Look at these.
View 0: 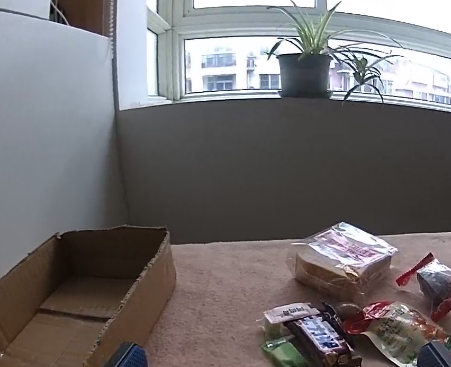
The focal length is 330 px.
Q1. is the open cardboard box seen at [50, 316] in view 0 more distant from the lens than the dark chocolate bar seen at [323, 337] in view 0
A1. Yep.

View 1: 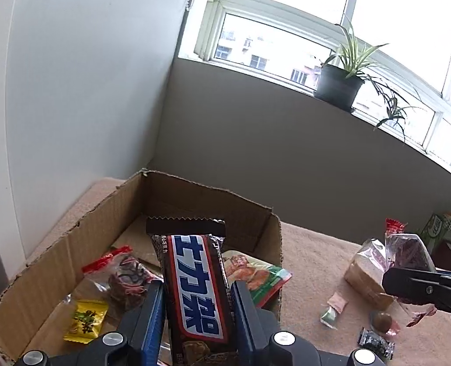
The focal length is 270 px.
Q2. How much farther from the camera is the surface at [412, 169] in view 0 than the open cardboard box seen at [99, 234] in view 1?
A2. 60.2 cm.

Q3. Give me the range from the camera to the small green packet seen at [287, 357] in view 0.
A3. 23.1 cm.

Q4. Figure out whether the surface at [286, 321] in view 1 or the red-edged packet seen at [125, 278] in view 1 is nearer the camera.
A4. The red-edged packet seen at [125, 278] in view 1.

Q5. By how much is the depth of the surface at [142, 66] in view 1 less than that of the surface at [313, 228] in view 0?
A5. 41.9 cm.

